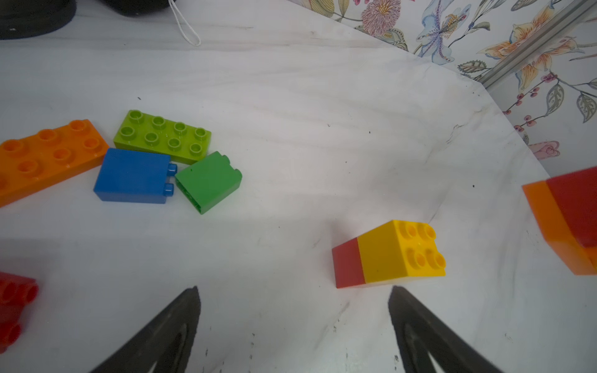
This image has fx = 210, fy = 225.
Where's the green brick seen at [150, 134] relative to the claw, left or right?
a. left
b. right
a.
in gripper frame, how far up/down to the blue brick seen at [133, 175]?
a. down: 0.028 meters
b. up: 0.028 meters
b.
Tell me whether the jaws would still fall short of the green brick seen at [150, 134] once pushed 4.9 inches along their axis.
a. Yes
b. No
b.
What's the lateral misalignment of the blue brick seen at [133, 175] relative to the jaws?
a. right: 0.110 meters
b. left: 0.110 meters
b.
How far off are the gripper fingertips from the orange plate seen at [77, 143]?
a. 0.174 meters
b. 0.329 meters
a.
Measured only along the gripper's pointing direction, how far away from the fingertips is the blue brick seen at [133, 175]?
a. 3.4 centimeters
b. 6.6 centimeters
b.
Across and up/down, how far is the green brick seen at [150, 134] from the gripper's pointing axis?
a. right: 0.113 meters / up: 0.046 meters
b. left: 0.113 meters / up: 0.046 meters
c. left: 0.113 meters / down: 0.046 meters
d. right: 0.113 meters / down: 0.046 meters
b.
